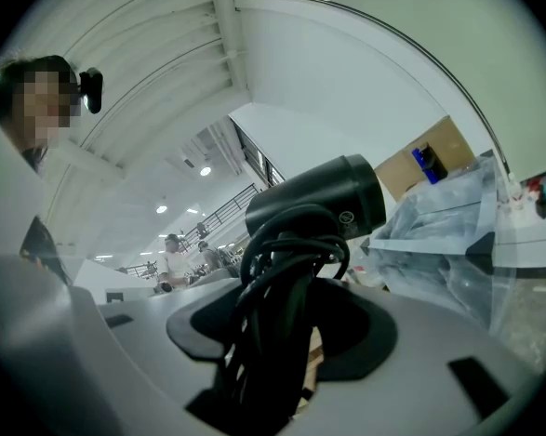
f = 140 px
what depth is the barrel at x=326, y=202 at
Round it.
Somewhere near 10 cm.
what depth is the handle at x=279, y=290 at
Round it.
Somewhere near 9 cm.
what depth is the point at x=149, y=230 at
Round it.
Somewhere near 553 cm.
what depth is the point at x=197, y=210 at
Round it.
Somewhere near 631 cm.
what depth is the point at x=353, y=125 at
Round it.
Somewhere near 72 cm.
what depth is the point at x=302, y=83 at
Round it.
Somewhere near 77 cm.
